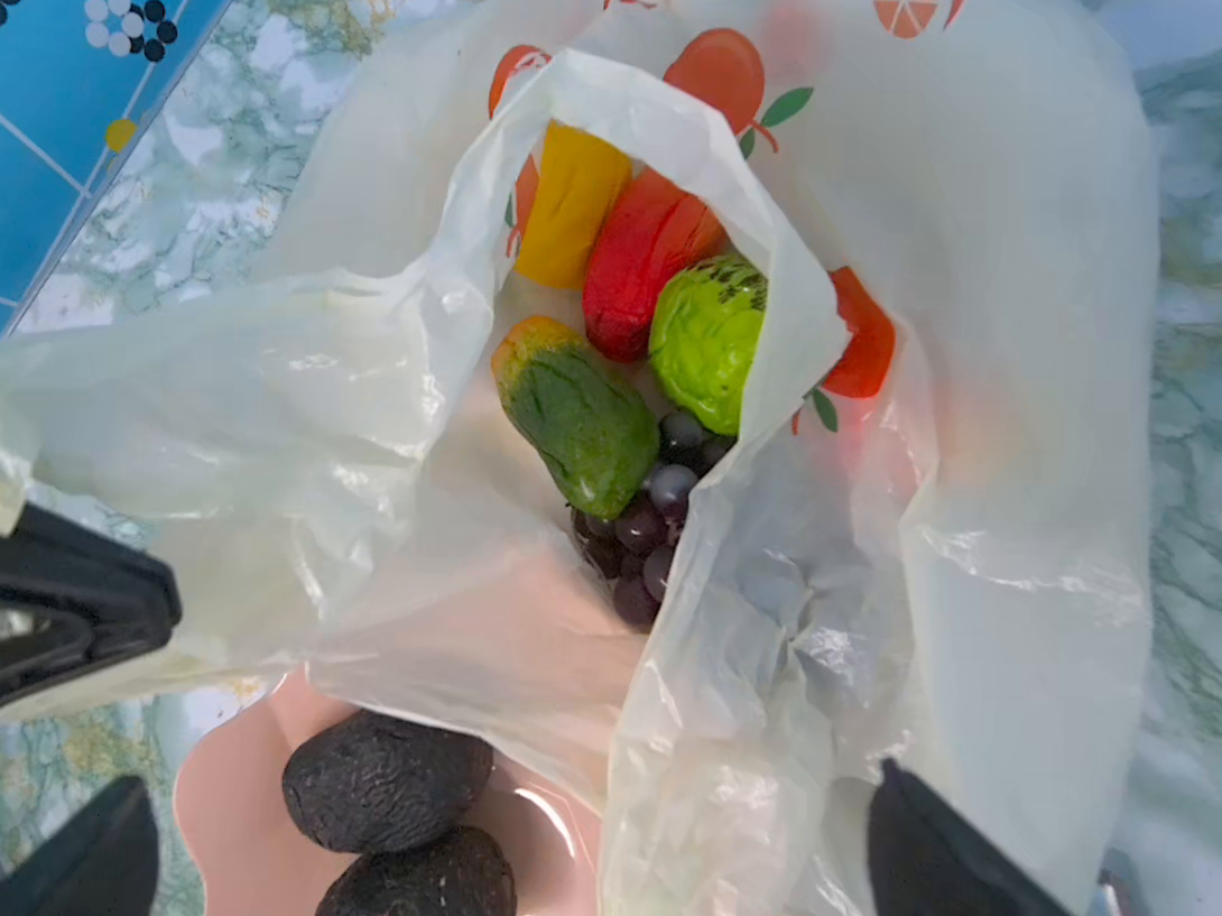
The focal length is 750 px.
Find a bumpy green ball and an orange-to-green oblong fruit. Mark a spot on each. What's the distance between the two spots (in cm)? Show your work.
Bumpy green ball: pixel (706, 327), depth ≈ 28.8 cm
Orange-to-green oblong fruit: pixel (572, 407), depth ≈ 28.7 cm
Gap in the image plane ≈ 5.9 cm
Depth gap = 28.8 - 28.7 = 0.1 cm
Straight-line distance = √(gap in the image plane² + depth gap²) = √(5.9² + 0.1²) = 5.9 cm
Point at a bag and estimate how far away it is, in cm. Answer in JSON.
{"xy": [803, 626], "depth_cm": 24.5}
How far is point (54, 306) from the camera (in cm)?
55.6
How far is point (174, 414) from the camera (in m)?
0.167
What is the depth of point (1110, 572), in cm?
19.6
